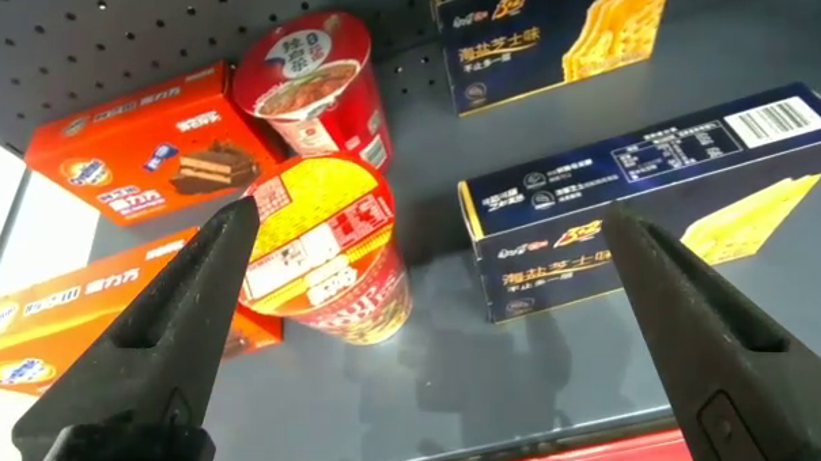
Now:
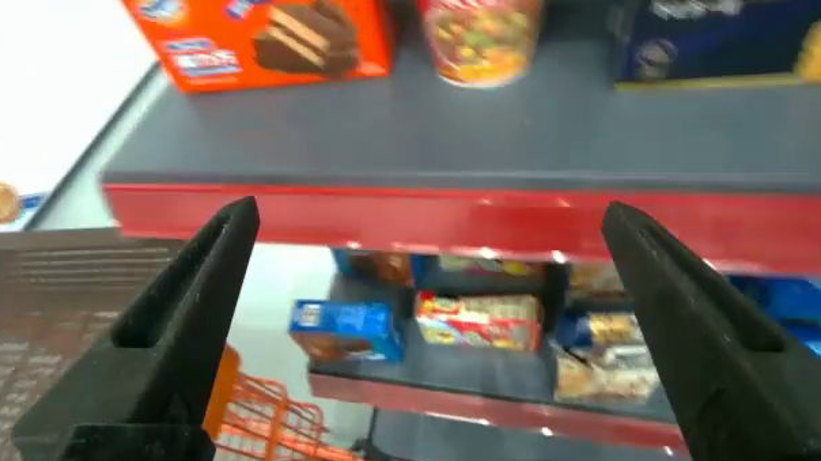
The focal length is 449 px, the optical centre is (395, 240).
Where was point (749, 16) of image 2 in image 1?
[586, 274]
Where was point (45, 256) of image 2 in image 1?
out of view
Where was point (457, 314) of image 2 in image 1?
hidden
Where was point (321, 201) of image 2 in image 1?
out of view
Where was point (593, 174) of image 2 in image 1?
[501, 444]
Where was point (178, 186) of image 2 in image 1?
out of view
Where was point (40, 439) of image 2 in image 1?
on the gripper
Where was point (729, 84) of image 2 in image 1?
[589, 298]
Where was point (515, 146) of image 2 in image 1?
[425, 419]
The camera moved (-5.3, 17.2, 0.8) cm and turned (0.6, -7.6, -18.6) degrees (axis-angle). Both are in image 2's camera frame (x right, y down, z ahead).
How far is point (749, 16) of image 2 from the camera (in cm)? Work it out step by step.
In image 1: (586, 274)
Lens distortion: small
With the camera's turn undone = (586, 274) rotated by (-0.6, 7.6, 18.6) degrees = (637, 354)
Disparity in y = 354 - 16 = 338 px
Pixels from centre = 354 - 240 = 114 px
Depth = (focal length × move down - pixels from centre × move ahead) / disparity = (449 × 17.2 - 114 × 0.8) / 338 = (7722.8 - 91.2) / 338 = 7631.6 / 338 = 22.6 cm
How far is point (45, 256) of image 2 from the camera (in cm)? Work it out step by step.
In image 1: out of view, so can't triangulate
Depth ≈ 39.6 cm
